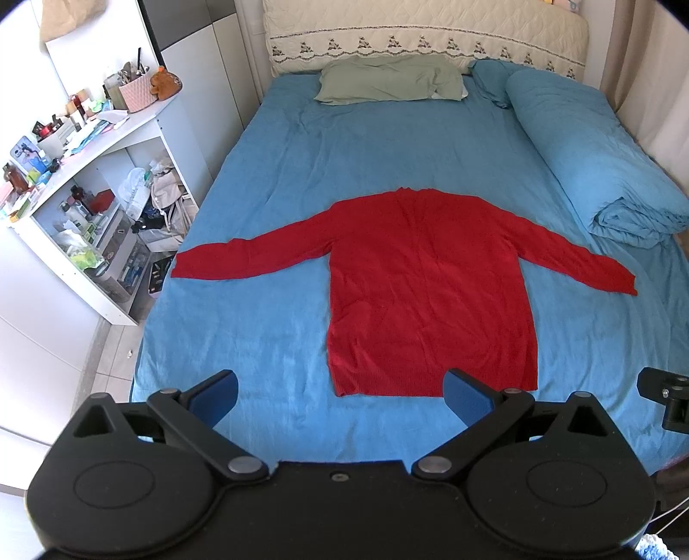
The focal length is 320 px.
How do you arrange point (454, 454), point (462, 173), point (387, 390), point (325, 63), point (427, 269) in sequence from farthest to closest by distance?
point (325, 63)
point (462, 173)
point (427, 269)
point (387, 390)
point (454, 454)

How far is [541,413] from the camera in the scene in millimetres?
80

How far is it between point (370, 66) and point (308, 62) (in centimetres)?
41.7

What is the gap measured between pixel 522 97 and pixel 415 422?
1.29 m

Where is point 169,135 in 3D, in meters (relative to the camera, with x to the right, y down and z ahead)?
(-0.577, -0.540, 0.864)

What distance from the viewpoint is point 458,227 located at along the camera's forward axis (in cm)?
78.7

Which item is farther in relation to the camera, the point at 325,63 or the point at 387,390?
the point at 325,63

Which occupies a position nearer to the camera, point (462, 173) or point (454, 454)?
point (454, 454)

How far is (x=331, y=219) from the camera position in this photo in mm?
827

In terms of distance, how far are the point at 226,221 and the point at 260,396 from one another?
497mm

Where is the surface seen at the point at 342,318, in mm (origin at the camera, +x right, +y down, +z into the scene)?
(3, 45, 661)

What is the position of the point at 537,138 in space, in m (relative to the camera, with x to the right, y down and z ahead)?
(0.739, -0.595, 0.935)

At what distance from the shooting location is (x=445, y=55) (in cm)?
130.0

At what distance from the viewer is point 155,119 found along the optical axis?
0.77 meters

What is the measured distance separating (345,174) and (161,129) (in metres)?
0.63

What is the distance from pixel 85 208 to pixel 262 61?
50.62 inches

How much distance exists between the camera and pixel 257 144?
1052 millimetres

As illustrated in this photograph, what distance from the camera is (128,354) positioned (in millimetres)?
1142

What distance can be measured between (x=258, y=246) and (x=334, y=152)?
467 millimetres

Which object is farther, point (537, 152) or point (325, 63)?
point (325, 63)

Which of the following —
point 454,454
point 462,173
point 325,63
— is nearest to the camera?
point 454,454

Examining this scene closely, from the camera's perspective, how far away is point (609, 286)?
0.63 meters

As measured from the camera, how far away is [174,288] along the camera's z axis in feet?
2.37
